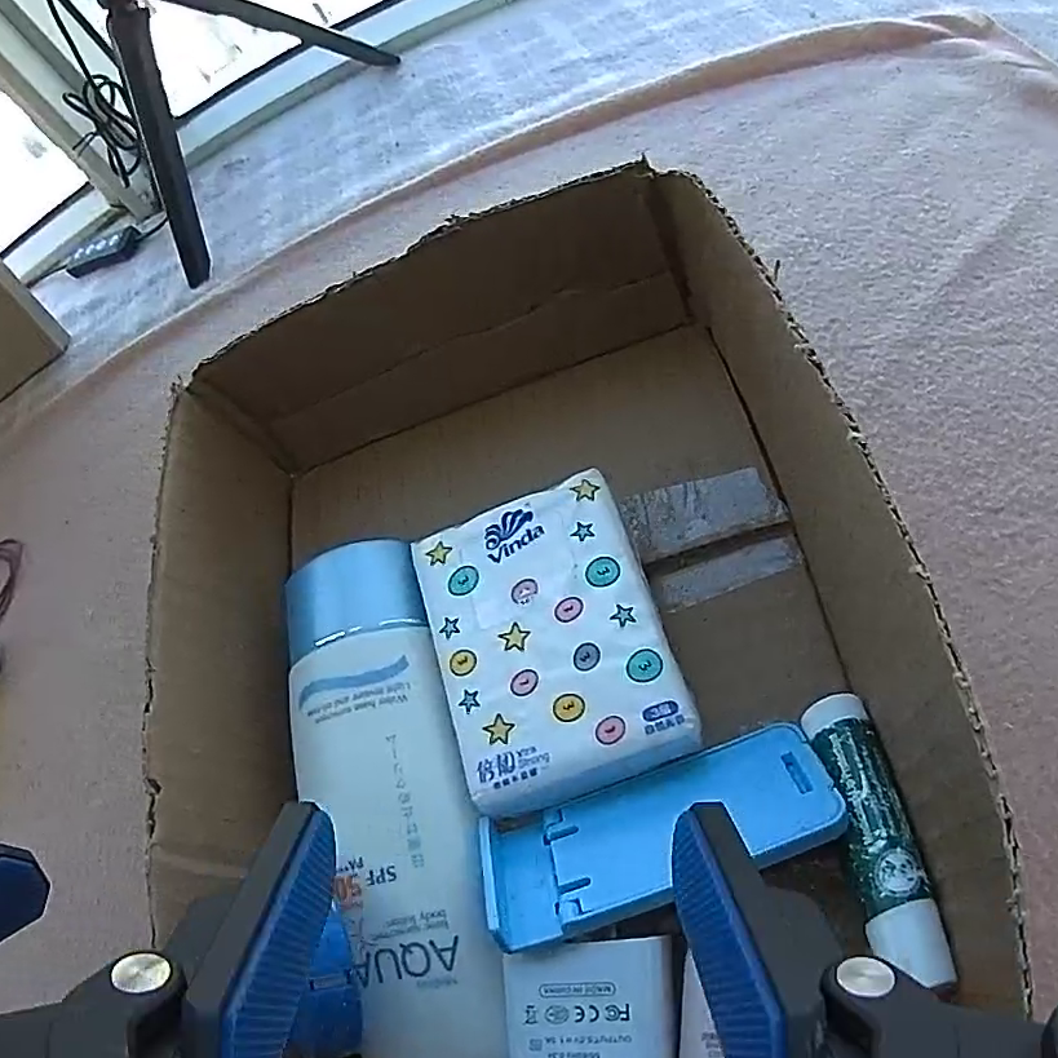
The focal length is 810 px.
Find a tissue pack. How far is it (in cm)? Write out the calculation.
Location: (562, 650)
Opposite edges: (444, 686), (655, 605)
Size in the image = √((655 − 444)² + (686 − 605)²) = 226 px
Real size ≈ 5.1 cm
Depth = focal length × real size / size in the image = 810 × 5.1 / 226 = 18.3 cm
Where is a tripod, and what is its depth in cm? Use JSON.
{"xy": [136, 17], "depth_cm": 27.3}
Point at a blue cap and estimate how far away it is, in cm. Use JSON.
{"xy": [354, 597], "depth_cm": 20.1}
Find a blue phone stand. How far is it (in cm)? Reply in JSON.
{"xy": [653, 857], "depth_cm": 15.6}
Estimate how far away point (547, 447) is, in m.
0.232
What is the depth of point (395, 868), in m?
0.170
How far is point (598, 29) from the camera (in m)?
0.322
